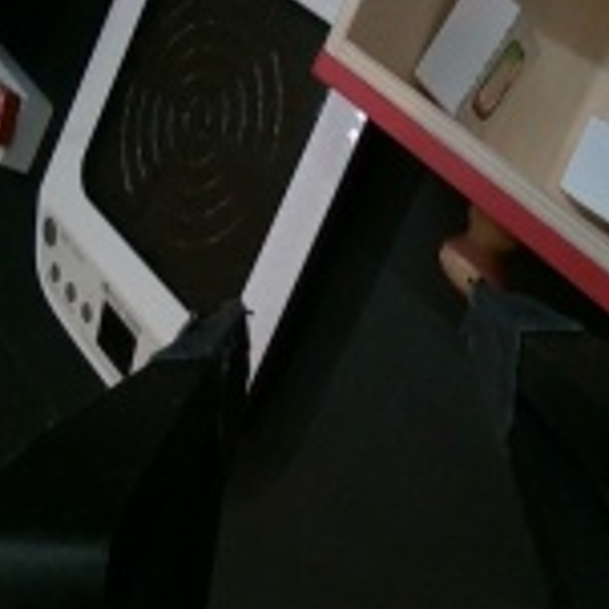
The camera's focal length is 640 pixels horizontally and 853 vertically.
> Depth reading at the spot at (106,554)? Report lengths in inches.
I'd estimate 2.9 in.
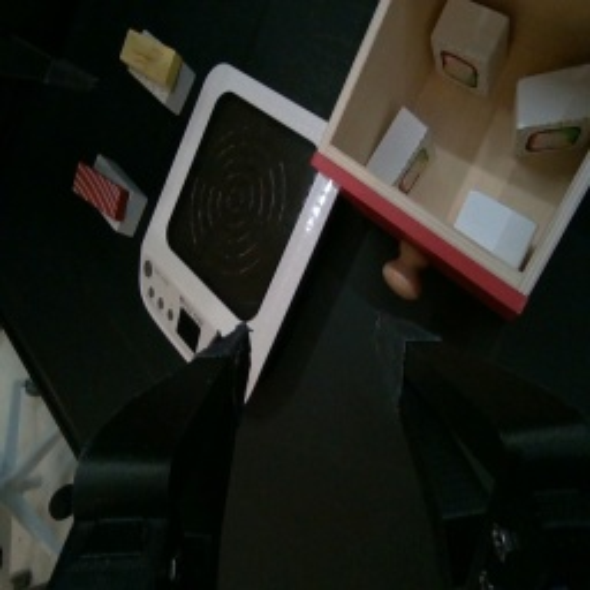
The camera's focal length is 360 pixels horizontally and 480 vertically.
> Depth reading at the spot at (167,496)? Report lengths in inches.
I'd estimate 2.7 in.
